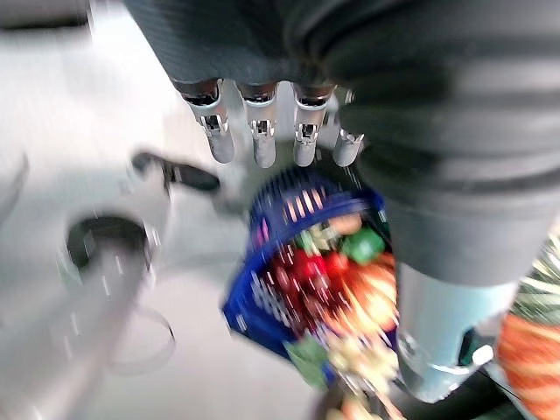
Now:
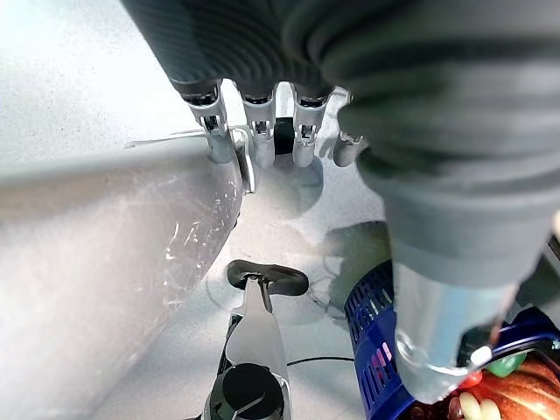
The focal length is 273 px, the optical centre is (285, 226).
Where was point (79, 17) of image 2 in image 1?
out of view
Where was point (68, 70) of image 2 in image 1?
out of view
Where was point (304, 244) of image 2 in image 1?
hidden
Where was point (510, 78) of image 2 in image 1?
on the gripper
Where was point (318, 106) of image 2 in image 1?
on the gripper
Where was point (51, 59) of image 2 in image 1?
out of view
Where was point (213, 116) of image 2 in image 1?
on the gripper
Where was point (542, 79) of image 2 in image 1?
on the gripper
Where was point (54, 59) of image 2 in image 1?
out of view
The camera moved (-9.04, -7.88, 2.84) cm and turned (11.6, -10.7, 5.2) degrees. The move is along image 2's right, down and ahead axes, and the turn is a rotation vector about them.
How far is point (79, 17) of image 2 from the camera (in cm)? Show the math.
Match in image 1: out of view, so can't triangulate
Depth by eye ≈ 51.4 cm
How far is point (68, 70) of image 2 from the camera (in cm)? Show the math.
Match in image 1: out of view, so can't triangulate
Depth by eye ≈ 54.9 cm
